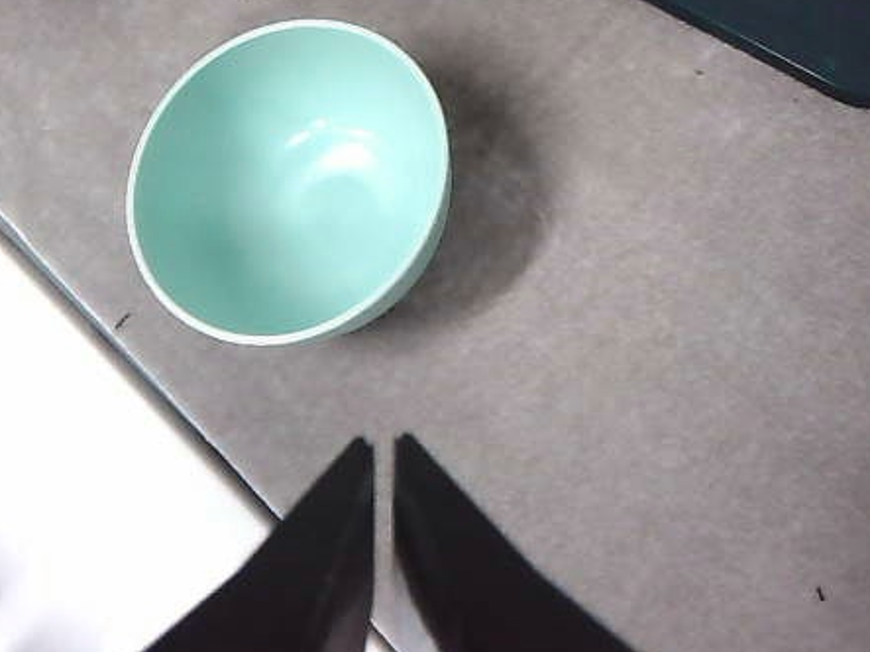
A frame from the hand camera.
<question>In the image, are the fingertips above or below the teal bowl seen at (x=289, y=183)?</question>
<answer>below</answer>
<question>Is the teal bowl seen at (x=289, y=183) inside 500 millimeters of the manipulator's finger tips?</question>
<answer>yes</answer>
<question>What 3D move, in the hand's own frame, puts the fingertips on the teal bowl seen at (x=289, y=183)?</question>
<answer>37 millimeters left; 32 millimeters down; 242 millimeters forward</answer>
